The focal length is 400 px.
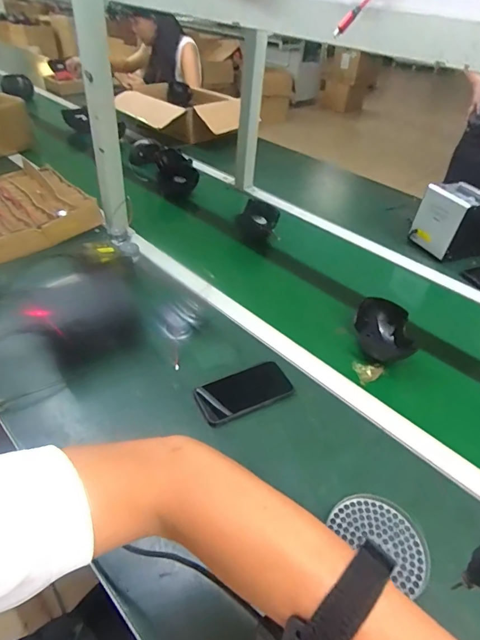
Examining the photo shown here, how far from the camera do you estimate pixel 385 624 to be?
0.692ft

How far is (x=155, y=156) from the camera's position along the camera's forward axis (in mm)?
1280

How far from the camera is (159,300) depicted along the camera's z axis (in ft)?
2.657

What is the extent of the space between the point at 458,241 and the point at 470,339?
0.248 m

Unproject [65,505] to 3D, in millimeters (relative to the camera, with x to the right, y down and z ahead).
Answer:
(-106, 113, 244)

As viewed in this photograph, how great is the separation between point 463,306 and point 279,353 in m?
0.593

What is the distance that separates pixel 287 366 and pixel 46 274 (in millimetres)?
572

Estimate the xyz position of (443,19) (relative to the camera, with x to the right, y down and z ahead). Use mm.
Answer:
(191, -281, 376)

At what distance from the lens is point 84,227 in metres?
0.952

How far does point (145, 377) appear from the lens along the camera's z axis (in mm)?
639

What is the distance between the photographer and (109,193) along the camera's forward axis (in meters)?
0.933

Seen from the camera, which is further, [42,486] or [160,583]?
[160,583]

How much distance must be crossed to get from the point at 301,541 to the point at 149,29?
2127 millimetres

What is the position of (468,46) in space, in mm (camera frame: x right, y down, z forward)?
(214, -257, 376)

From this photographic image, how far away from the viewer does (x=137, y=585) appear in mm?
435

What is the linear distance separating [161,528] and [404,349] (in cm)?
51.8

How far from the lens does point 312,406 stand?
0.600 metres

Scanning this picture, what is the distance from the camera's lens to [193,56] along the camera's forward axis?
1906mm

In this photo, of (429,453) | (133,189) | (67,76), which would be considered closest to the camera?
(429,453)

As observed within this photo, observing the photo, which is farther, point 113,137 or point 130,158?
point 130,158

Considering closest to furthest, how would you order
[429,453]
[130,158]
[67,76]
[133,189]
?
[429,453] < [133,189] < [130,158] < [67,76]

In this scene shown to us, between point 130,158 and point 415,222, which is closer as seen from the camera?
point 415,222

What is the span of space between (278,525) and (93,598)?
1.575 feet
